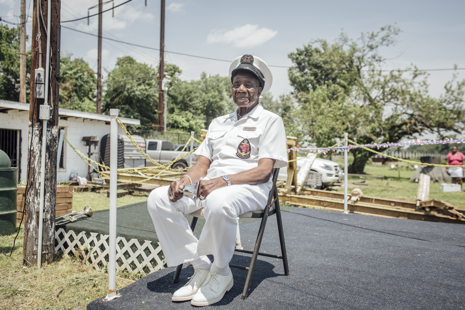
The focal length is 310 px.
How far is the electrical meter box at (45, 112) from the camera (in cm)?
325.0
